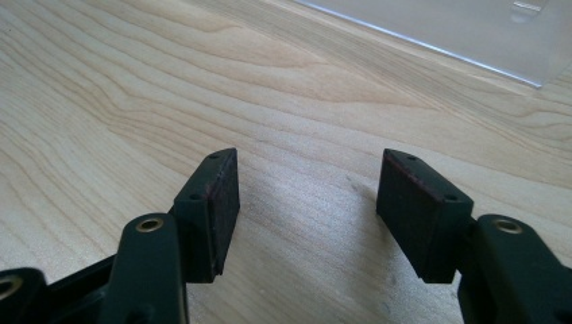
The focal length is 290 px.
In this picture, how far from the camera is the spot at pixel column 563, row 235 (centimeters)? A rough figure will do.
10 cm.

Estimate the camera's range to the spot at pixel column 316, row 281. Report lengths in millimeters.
96 mm from the camera.

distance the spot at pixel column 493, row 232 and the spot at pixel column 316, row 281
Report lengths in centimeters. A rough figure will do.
Estimated: 5 cm.

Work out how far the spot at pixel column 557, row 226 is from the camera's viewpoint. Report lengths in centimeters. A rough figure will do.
I'd estimate 11 cm.

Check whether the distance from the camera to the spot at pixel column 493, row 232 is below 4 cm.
No

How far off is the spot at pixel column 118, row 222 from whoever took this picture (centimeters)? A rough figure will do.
About 11 cm.

